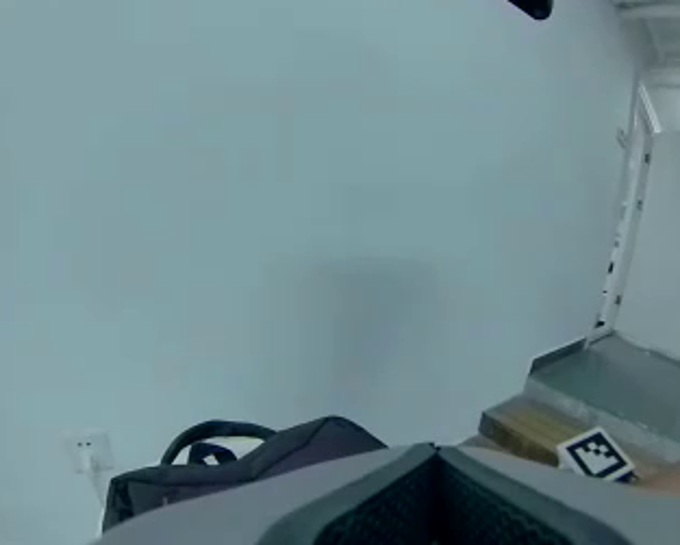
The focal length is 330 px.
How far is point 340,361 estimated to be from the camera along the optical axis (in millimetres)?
818

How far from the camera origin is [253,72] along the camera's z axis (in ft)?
1.909

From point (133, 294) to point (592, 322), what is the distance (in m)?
2.409

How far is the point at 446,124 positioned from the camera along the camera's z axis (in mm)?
827

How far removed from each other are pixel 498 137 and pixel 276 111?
71.8cm

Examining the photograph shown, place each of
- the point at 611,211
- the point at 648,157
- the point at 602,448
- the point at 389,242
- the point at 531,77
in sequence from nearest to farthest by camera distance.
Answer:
the point at 602,448 → the point at 389,242 → the point at 531,77 → the point at 611,211 → the point at 648,157

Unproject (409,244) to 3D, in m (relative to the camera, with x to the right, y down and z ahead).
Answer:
(0.181, -0.076, 0.856)

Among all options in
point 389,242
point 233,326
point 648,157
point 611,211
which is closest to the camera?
point 233,326

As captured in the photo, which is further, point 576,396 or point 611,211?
point 611,211

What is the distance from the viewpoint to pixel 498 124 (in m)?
0.929

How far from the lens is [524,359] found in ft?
4.422

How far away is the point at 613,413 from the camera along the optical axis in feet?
3.637

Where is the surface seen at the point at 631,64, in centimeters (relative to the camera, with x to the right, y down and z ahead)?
(184.7, -149.3, 144.6)

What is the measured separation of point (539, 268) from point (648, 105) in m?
2.310

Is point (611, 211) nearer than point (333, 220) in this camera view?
No

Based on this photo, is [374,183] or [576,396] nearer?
[374,183]

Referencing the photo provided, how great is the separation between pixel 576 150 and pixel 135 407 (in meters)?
1.818

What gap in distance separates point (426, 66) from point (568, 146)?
35.23 inches

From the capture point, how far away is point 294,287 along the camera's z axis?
28.31 inches

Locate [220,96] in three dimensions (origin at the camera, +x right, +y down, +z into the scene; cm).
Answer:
(-22.5, -31.1, 56.8)

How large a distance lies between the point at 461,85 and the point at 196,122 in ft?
2.282

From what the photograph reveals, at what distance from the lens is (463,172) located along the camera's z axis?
35.44 inches

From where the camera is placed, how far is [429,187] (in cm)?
84.7
